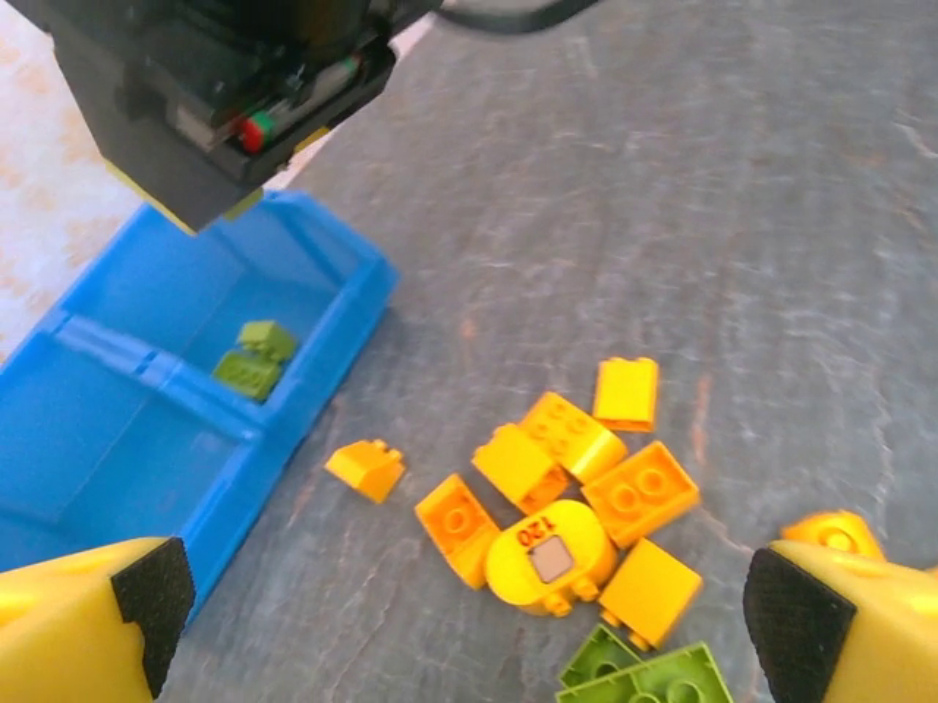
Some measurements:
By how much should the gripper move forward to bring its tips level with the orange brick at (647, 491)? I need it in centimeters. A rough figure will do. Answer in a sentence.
Looking down the gripper's axis, the fingertips are behind the orange brick at (647, 491) by 16cm.

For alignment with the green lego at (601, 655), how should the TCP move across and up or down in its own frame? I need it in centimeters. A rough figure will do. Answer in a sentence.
Aiming the tool tip at the green lego at (601, 655) without moving forward requires 6cm to the right and 16cm down.

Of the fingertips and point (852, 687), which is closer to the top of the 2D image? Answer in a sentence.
The fingertips are closer to the top edge than point (852, 687).

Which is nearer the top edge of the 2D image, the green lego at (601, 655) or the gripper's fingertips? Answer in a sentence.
The gripper's fingertips are nearer the top of the 2D image than the green lego at (601, 655).

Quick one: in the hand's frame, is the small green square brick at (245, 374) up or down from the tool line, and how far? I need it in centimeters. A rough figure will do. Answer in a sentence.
For the arm to point straight at the small green square brick at (245, 374), its up/down shift in the gripper frame is 15cm down.

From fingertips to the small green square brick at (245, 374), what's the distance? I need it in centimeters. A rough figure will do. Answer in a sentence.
The gap between the jaw tips and the small green square brick at (245, 374) is about 42cm.

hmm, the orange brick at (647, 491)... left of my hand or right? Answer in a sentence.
The side of the gripper that the orange brick at (647, 491) is on is the right.

